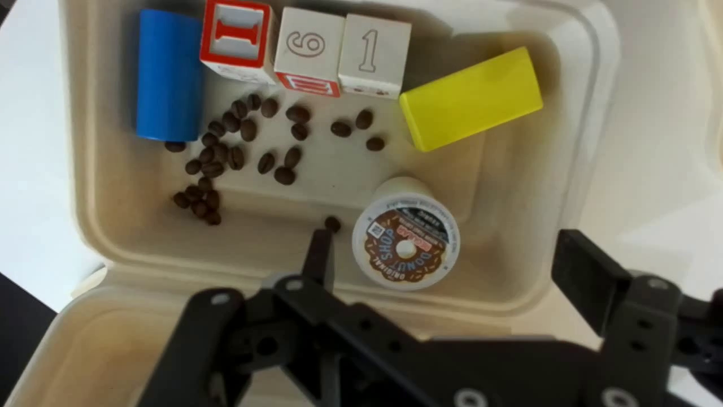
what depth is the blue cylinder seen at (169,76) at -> About 202 mm
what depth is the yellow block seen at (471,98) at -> About 191 mm
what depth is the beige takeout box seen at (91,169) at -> About 200 mm
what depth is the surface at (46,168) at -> About 241 mm
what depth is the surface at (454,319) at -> About 206 mm
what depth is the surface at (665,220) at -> About 235 mm
